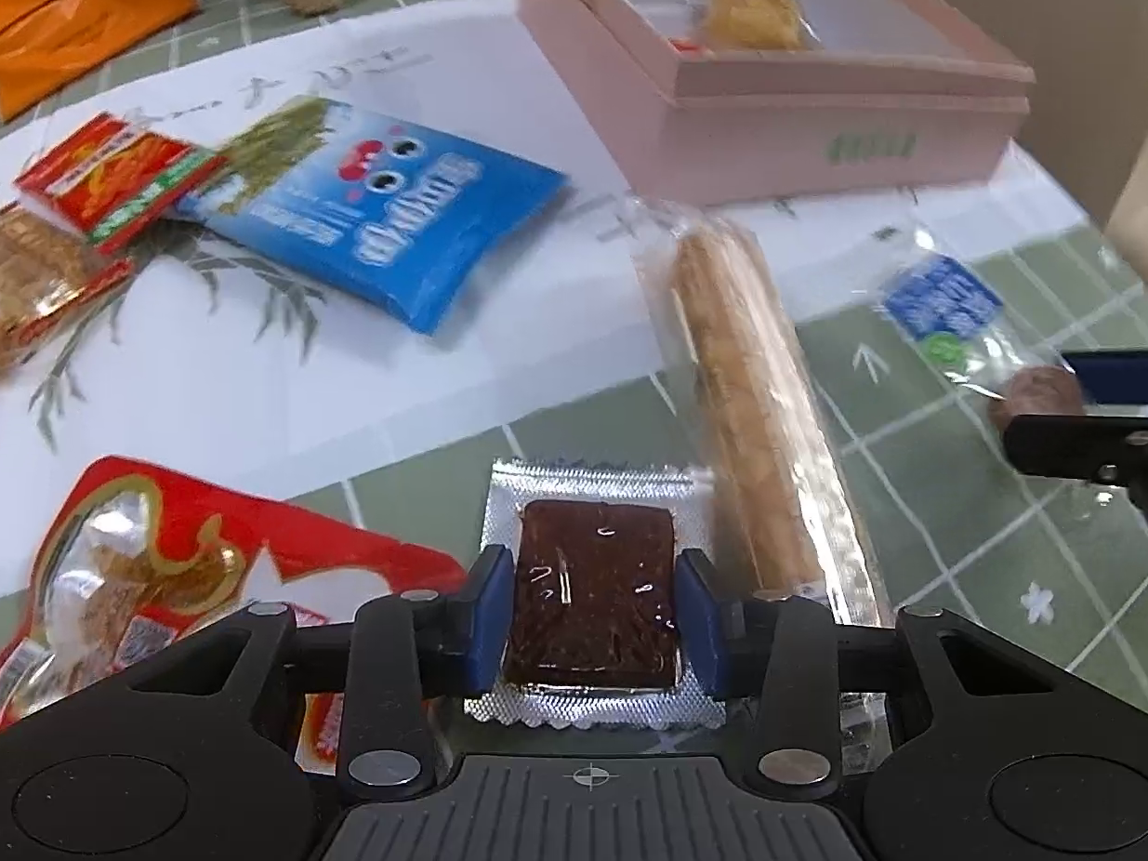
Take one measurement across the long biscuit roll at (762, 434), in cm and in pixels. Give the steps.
Actual size ≈ 2.9 cm
Endpoints: (710, 452), (818, 415)
Size in pixels = √((818 − 710)² + (452 − 415)²) = 114 px
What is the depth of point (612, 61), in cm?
25.5
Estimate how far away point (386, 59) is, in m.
0.320
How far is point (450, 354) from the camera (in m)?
0.213
